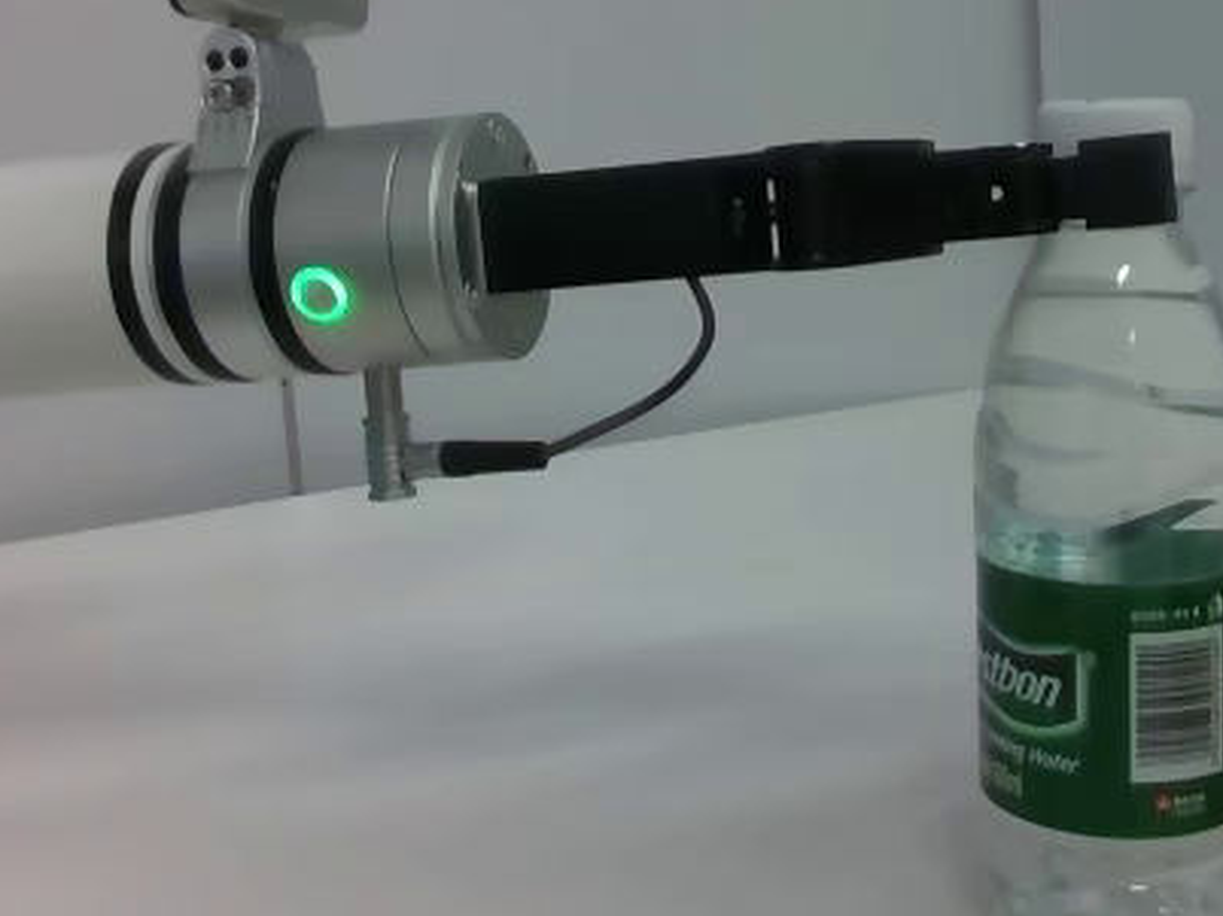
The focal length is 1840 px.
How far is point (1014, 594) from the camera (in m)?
0.386
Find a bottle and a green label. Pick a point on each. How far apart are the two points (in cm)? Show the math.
Bottle: at (1114, 439), depth ≈ 37.3 cm
Green label: at (1114, 686), depth ≈ 37.6 cm
Gap across the image ≈ 5.0 cm
Depth gap = 37.6 - 37.3 = 0.3 cm
Distance = sqrt(gap across the image^2 + depth gap^2) = sqrt(5.0^2 + 0.3^2) = 5.0 cm
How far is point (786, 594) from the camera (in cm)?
62.0
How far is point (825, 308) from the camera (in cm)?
86.5
